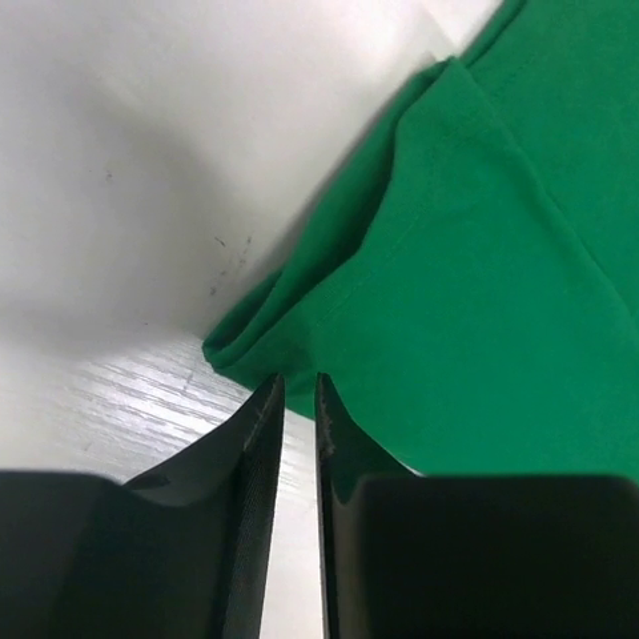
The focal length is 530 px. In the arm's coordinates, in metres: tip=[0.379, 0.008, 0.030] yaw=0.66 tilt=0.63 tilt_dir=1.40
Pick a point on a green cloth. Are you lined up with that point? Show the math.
Green cloth: at (511, 285)
Where the gripper would land if lowered straight down: (274, 357)
Offset right in the picture ≈ 0.097 m
Offset up in the picture ≈ 0.007 m
Picture right, in the arm's axes = (cos(yaw), sin(yaw)) = (cos(0.66), sin(0.66)) = (0.790, 0.613)
Picture up, in the arm's axes = (-sin(yaw), cos(yaw)) = (-0.613, 0.790)
Move = offset right * picture right + offset up * picture up = 0.097 * (0.790, 0.613) + 0.007 * (-0.613, 0.790) = (0.072, 0.065) m
Target = tip + move = (0.379, 0.008) + (0.072, 0.065) = (0.451, 0.073) m
Distance to move = sqrt(0.072^2 + 0.065^2) = 0.097 m
Lined up (within 0.02 m)? 0.097 >= 0.02, so no
